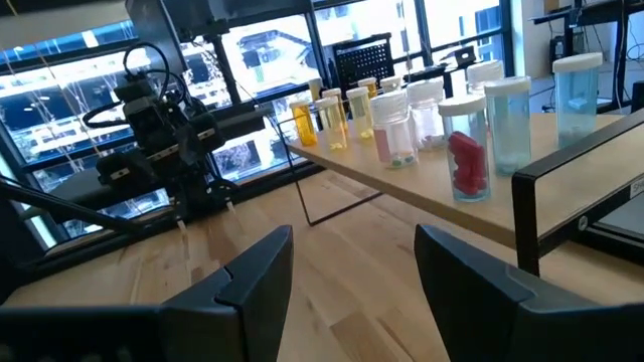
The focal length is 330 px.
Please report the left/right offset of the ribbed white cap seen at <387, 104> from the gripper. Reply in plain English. In the left-right direction, the ribbed white cap seen at <387, 104> is displaced from the claw by 0.038 metres to the right.
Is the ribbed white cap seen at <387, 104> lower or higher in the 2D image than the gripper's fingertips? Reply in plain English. In the 2D image, the ribbed white cap seen at <387, 104> appears higher than the gripper's fingertips.
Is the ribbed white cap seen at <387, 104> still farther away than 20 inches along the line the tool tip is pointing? No
